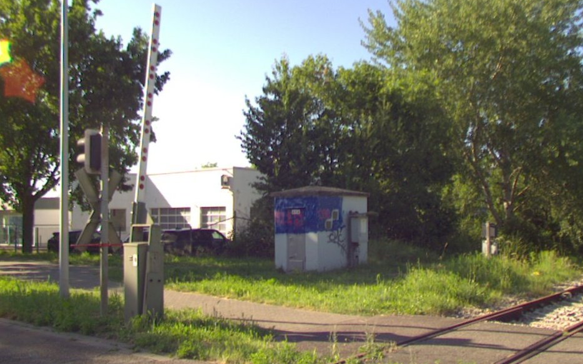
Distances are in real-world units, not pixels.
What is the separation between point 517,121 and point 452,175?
24.4ft

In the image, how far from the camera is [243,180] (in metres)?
49.8

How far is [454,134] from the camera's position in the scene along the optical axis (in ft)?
97.4

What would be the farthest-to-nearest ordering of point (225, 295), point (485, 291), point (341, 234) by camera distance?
point (341, 234) > point (485, 291) > point (225, 295)

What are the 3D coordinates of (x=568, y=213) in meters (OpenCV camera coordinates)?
(18.18, 2.03, 41.49)

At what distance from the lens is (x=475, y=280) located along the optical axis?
1500 centimetres

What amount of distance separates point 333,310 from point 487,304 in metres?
3.57

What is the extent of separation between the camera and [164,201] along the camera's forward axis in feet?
176

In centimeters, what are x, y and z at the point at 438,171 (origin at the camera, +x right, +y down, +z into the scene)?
(681, -45, 2917)

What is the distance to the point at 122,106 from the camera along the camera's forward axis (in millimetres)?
29296

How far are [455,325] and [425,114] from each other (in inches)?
816

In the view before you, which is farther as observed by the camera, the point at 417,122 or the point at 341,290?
the point at 417,122

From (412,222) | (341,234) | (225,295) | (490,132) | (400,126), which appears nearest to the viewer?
(225,295)

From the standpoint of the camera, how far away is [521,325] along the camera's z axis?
34.2 feet

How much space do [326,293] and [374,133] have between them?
46.5 ft

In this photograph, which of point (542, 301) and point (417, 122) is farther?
point (417, 122)

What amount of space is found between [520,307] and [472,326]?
148 inches

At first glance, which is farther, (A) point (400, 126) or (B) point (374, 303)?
(A) point (400, 126)

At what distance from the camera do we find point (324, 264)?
60.5ft

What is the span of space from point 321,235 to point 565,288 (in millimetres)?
6690

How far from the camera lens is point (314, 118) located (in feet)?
101

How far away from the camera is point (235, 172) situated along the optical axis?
49.1m

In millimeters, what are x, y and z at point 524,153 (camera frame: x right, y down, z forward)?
(11907, -1384, 32469)
